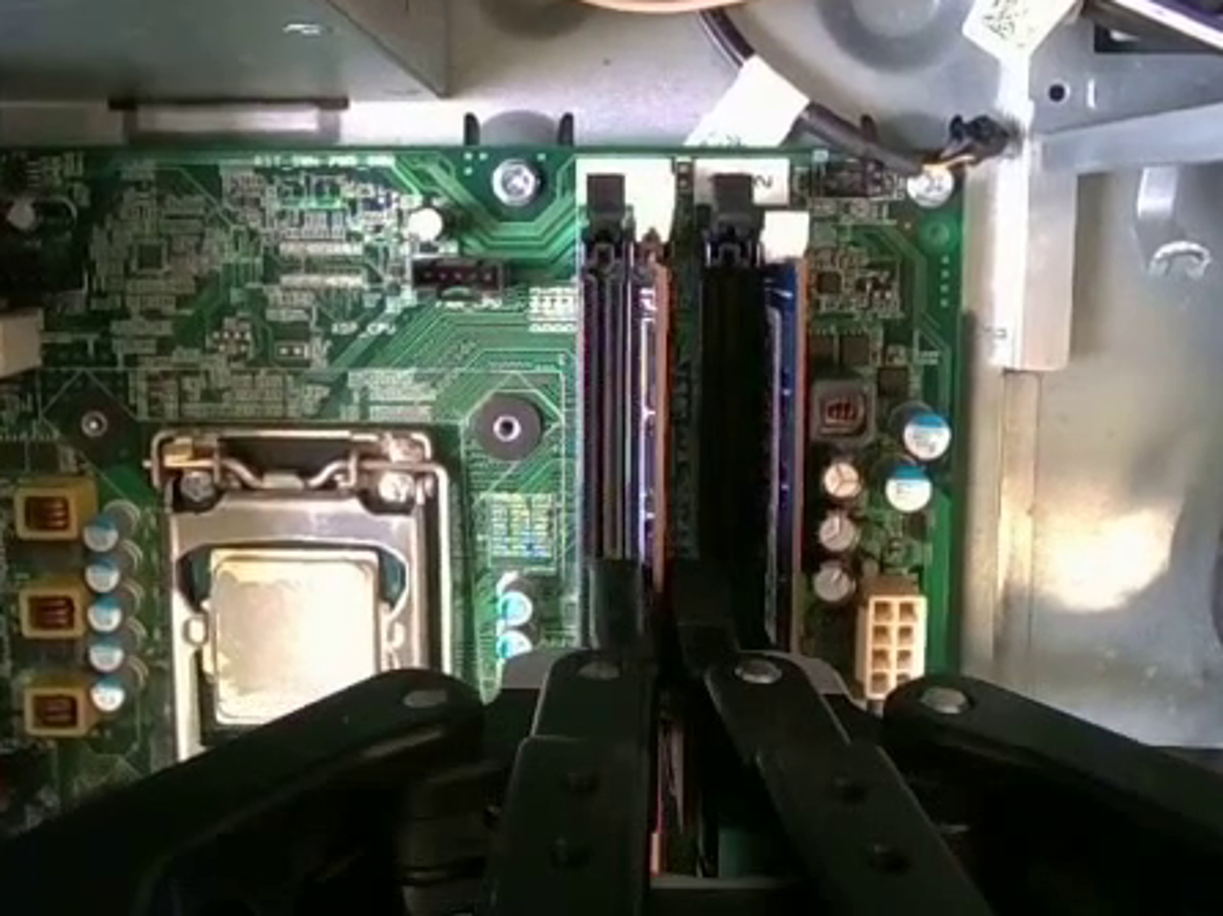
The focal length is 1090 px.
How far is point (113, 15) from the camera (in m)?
0.12
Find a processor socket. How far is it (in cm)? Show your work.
Pixel: (308, 547)
Endpoints: (174, 594), (447, 571)
Size in pixels = √((447 - 174)² + (594 - 571)²) = 274 px
Actual size ≈ 4.9 cm
Depth = focal length · actual size / size in pixels = 1090 · 4.9 / 274 = 19.5 cm
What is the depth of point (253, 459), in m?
0.20
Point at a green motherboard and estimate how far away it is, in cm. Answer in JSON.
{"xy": [39, 410], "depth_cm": 19.6}
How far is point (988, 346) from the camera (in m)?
0.20
